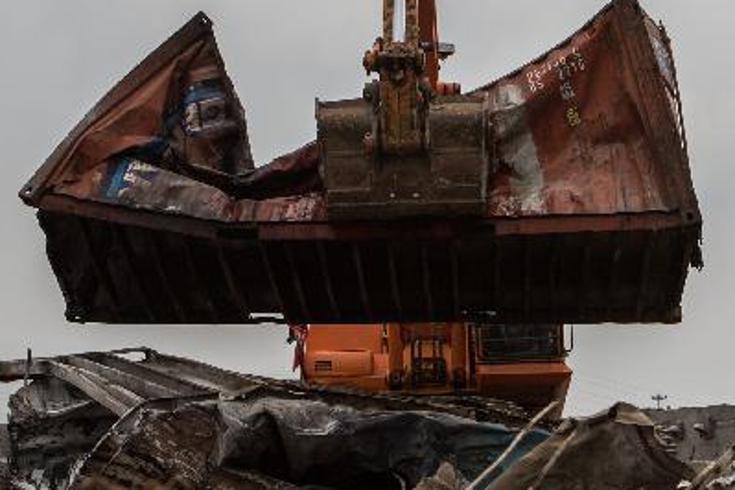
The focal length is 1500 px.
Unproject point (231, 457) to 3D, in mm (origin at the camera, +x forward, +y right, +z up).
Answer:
(8090, -724, -1129)

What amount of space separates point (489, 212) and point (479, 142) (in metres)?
0.42

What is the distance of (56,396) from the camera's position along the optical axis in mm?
11036

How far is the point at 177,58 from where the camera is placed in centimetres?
866

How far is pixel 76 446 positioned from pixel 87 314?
2.40 meters

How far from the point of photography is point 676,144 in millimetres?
7701

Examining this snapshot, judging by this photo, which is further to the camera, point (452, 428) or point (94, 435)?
point (94, 435)

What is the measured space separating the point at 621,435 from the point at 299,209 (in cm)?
258

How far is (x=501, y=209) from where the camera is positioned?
25.6ft

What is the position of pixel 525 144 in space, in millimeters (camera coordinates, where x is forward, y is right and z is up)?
(7981, 849, 538)

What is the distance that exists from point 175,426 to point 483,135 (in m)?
2.36

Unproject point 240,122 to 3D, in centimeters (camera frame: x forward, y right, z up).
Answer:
(874, -74, 72)

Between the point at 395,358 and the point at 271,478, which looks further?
the point at 395,358

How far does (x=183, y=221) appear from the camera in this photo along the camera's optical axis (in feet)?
26.5

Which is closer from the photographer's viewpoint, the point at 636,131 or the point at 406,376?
the point at 636,131

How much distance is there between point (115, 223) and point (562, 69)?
2.57 m

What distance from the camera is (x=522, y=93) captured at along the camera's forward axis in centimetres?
805

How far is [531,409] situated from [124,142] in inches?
168

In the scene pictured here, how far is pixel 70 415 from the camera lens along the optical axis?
10802 mm

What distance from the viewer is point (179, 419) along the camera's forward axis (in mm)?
8297

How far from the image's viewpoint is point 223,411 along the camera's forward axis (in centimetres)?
821
